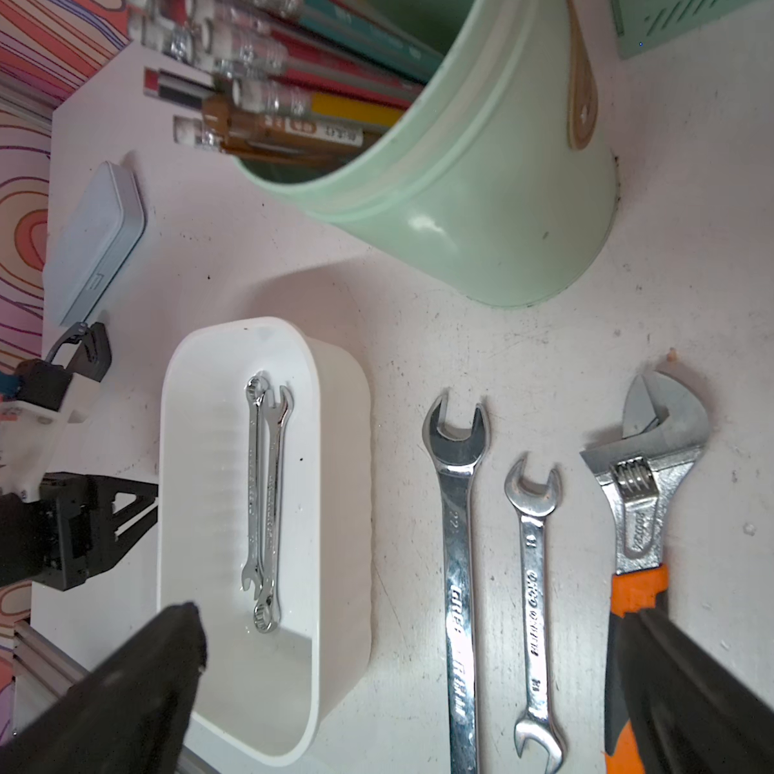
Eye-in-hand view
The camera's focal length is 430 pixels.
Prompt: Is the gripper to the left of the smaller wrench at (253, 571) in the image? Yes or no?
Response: No

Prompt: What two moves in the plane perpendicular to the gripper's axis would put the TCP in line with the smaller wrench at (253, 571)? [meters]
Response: Left: 0.139 m; down: 0.196 m

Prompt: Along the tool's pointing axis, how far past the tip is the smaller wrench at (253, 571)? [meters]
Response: Around 0.191 m

